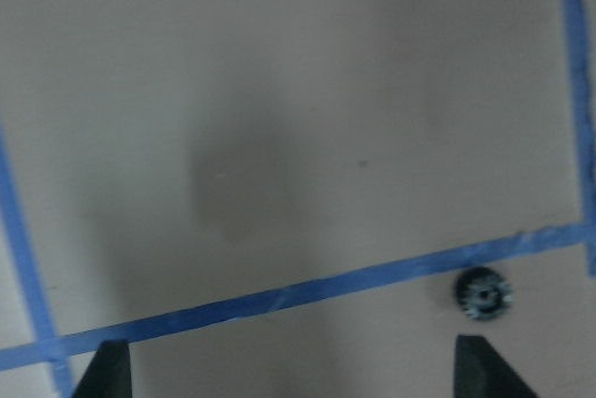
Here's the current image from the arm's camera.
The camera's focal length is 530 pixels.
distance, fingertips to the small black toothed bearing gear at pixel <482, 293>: 11.7 cm
